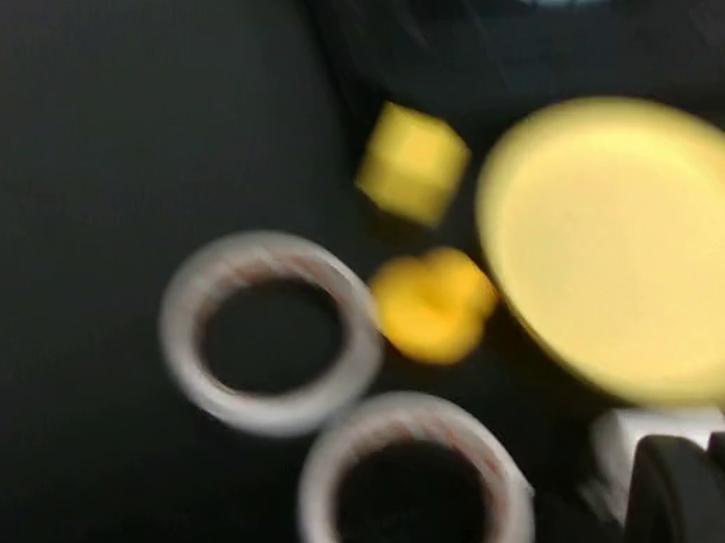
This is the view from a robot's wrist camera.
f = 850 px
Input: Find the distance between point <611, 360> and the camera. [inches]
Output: Around 16.8 in.
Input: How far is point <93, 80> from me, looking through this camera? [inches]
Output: Around 18.4 in.
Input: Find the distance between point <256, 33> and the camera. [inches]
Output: Around 20.1 in.
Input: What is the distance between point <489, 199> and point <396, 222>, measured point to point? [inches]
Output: Around 2.1 in.
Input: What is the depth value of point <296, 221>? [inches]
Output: Around 17.4 in.
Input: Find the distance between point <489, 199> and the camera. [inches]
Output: Around 18.2 in.
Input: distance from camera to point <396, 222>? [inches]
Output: Around 17.8 in.
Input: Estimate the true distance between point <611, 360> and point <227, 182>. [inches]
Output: Around 8.5 in.
